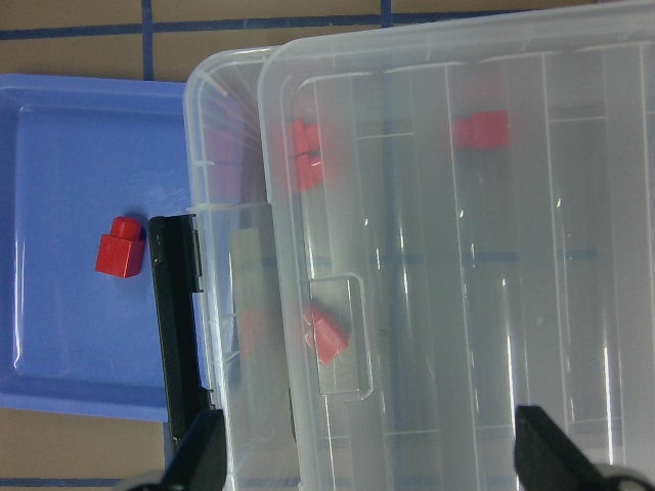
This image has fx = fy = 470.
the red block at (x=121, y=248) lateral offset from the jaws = 0.22 m left
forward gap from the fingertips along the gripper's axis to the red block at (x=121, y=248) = 0.30 m
